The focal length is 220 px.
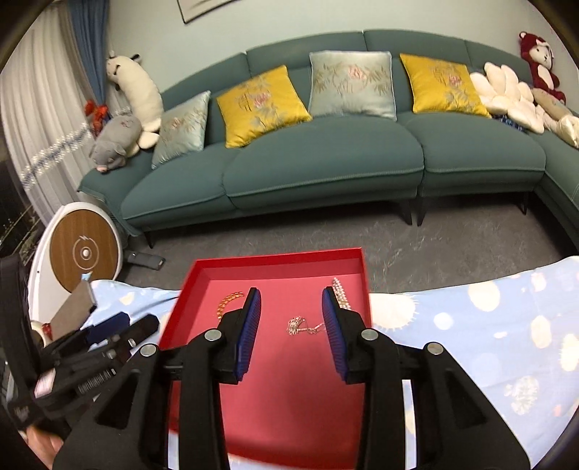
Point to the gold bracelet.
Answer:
[224,301]

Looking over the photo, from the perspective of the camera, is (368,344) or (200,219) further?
(200,219)

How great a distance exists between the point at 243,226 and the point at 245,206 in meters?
0.324

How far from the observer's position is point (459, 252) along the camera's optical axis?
0.659 metres

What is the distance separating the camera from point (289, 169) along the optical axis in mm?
692

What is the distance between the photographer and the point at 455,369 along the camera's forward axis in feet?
0.161

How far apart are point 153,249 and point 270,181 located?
957 mm

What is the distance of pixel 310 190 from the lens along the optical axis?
2.299 feet

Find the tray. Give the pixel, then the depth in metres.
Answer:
(279, 259), 0.283 metres

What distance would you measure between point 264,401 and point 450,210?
3.377 ft

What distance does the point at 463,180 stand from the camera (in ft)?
1.856

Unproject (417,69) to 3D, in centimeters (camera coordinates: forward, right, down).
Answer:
(71.9, 61.9, -79.8)

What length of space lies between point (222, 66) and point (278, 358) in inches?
58.31

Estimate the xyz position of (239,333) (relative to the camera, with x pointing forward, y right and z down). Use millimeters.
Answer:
(80, -20, 39)

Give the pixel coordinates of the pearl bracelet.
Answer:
[340,293]

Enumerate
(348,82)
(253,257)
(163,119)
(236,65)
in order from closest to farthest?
(253,257) → (348,82) → (236,65) → (163,119)

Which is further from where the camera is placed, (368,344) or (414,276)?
(414,276)

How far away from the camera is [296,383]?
0.194m

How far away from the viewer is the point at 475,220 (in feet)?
2.407

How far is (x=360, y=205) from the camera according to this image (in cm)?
100.4
